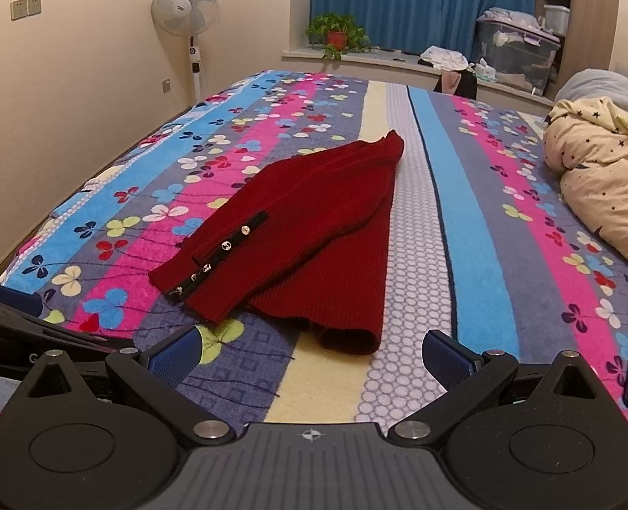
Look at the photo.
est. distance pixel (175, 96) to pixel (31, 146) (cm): 122.5
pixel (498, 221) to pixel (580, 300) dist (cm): 25.4
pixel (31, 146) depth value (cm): 107.6
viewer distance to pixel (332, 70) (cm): 200.4
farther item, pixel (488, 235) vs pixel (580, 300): pixel (488, 235)
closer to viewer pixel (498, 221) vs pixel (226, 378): pixel (226, 378)
